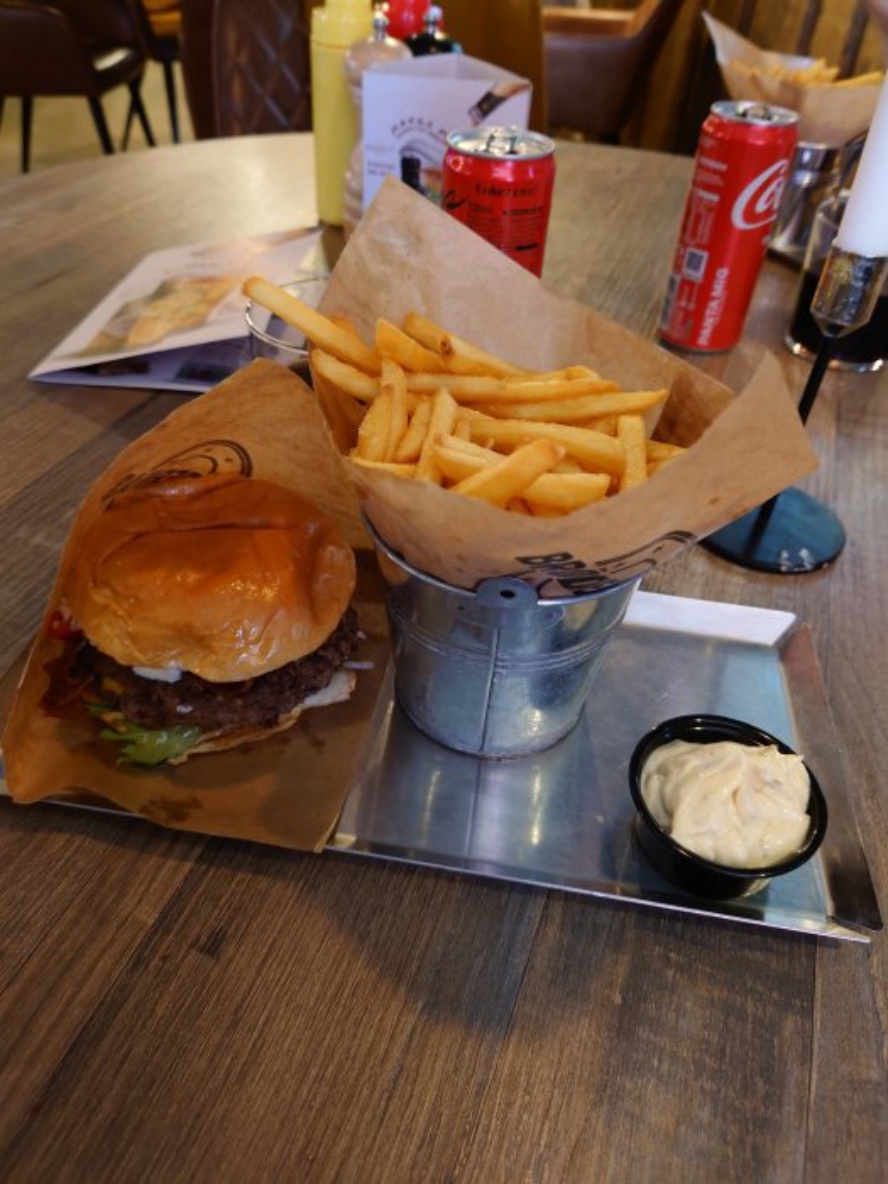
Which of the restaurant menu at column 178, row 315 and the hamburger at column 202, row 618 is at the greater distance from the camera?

the restaurant menu

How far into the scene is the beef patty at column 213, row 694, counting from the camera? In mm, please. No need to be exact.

426 mm

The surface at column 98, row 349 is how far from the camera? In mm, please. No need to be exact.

613 mm

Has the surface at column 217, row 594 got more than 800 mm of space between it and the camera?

no

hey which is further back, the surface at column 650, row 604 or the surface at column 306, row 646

the surface at column 650, row 604

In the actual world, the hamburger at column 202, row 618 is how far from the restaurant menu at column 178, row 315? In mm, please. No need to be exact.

272 mm

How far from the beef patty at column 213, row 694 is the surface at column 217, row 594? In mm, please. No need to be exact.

37 mm

